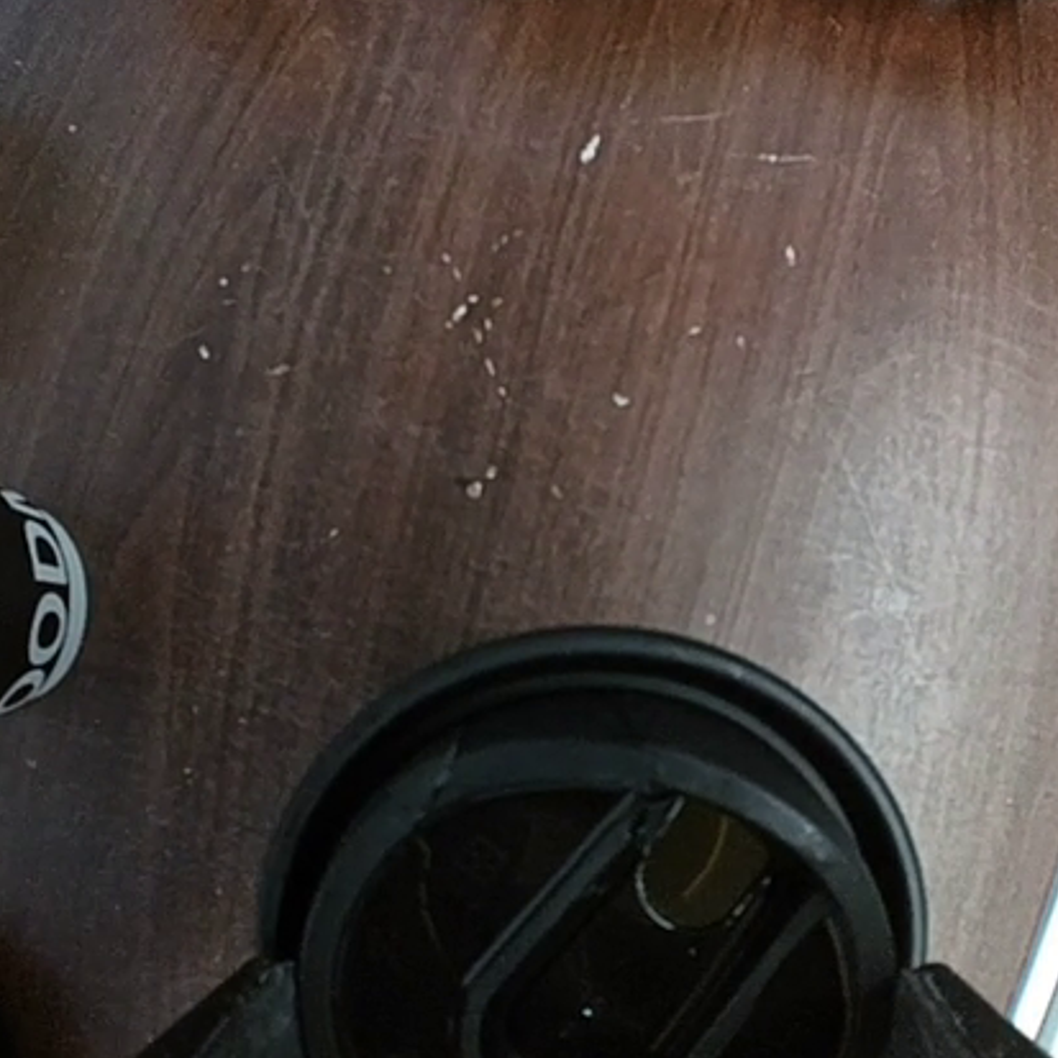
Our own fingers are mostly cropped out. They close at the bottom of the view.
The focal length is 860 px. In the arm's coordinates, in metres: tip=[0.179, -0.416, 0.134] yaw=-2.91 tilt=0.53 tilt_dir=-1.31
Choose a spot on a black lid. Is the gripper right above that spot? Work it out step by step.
Black lid: at (598, 897)
Spot straight below the gripper: (599, 1017)
Error right in the picture ≈ 0.000 m
Error up in the picture ≈ 0.016 m
Picture right, in the arm's axes = (cos(yaw), sin(yaw)) = (cos(-2.91), sin(-2.91)) = (-0.973, -0.230)
Picture up, in the arm's axes = (-sin(yaw), cos(yaw)) = (0.230, -0.973)
Move = error right × picture right + error up × picture up = 0.000 × (-0.973, -0.230) + 0.016 × (0.230, -0.973) = (0.004, -0.016) m
New position = tip + move = (0.179, -0.416) + (0.004, -0.016) = (0.183, -0.432) m
Length of the move = √(0.004² + (-0.016)²) = 0.016 m
Lined up (within 0.02 m)? 0.016 < 0.02, so yes
